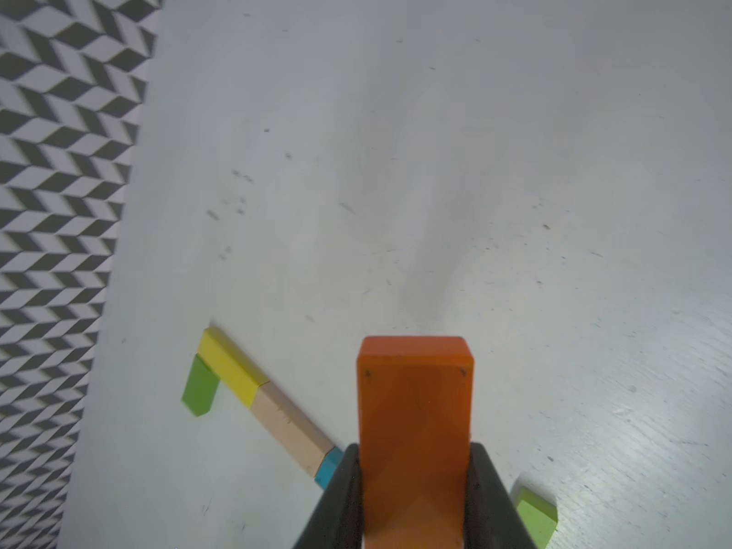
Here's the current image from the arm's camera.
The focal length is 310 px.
The held orange plank at (415, 395): less than 100 millimeters from camera?
[A] No
[B] Yes
-> [B]
The spot at pixel (199, 19): less than 100 millimeters from camera?
[A] Yes
[B] No
-> [B]
The spot at pixel (681, 227): less than 300 millimeters from camera?
[A] Yes
[B] No
-> [A]
The spot at pixel (610, 201): less than 300 millimeters from camera?
[A] No
[B] Yes
-> [B]
The spot at pixel (431, 266): less than 500 millimeters from camera?
[A] Yes
[B] No
-> [A]
The spot at pixel (201, 21): less than 200 millimeters from camera?
[A] Yes
[B] No
-> [B]
The spot at pixel (201, 21) is how far from the held orange plank at (415, 395)?
[A] 553 millimeters
[B] 392 millimeters
[C] 197 millimeters
[D] 278 millimeters
-> [B]
